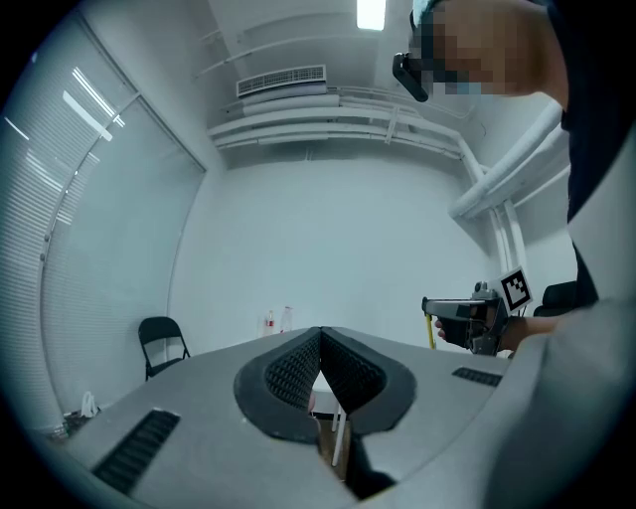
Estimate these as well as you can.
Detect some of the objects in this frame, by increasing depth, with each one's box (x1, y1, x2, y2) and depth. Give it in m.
1. clear plastic bottle: [264, 310, 274, 336]; 1.156 m
2. clear plastic bottle: [280, 306, 292, 333]; 1.171 m

